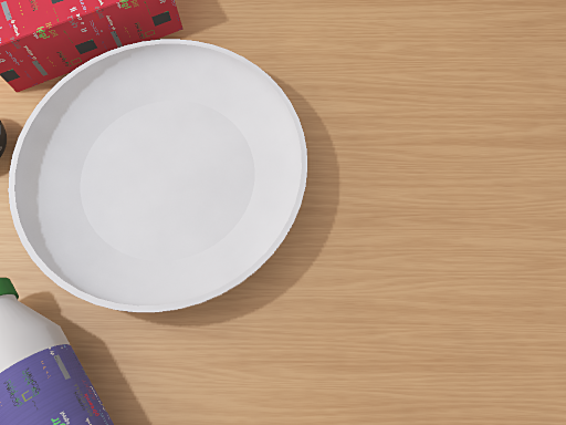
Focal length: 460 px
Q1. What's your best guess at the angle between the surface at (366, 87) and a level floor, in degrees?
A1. About 0 degrees.

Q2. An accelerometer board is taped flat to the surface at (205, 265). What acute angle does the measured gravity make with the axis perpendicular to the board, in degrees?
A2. About 19 degrees.

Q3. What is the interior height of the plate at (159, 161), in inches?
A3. About 1.1 inches.

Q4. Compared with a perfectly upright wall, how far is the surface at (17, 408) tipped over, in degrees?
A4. About 85 degrees.

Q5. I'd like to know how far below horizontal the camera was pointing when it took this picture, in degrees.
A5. About 71 degrees.

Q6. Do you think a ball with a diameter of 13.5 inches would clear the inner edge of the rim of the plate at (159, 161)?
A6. No.

